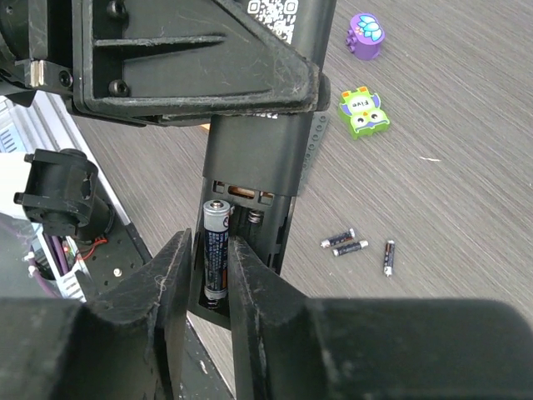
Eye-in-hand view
Gripper needs to go left or right to reach the green toy?
Answer:
right
How much further along its pointing direction must the tool tip go to reach the level of the green toy? Spell it out.
Answer:
thirty-one centimetres
Where along the depth axis is the battery at pixel (216,207), counting from the camera? Spell it out.
Answer:
thirteen centimetres
